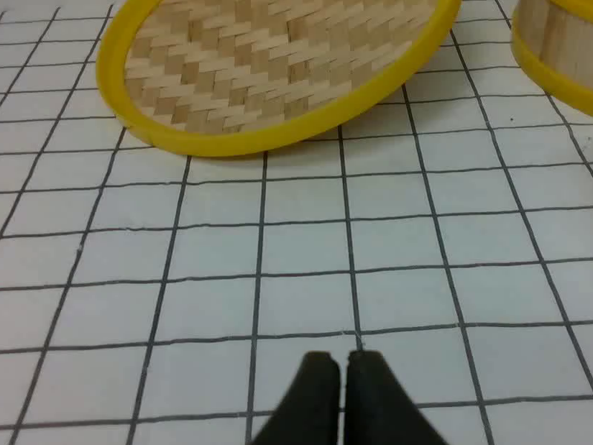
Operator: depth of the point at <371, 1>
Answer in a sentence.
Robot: It's roughly 426 millimeters from the lens.
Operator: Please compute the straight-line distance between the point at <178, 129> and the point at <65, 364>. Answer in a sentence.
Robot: They're about 163 millimeters apart.
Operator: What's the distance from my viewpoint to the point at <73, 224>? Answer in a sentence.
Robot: It's roughly 345 millimeters from the lens.
